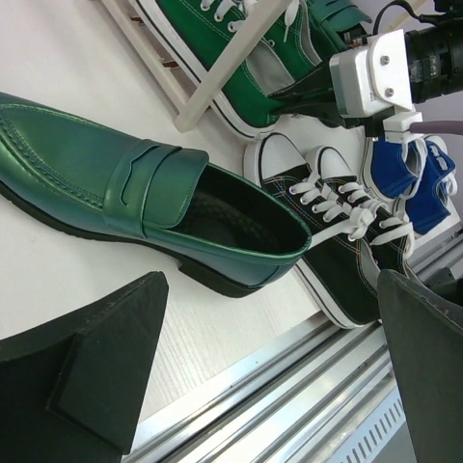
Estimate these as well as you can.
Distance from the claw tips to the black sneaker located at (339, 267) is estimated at 27.5 cm.
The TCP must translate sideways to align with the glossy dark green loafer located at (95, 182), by 13.0 cm left.
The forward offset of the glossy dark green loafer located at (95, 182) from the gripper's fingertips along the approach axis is 12.3 cm.
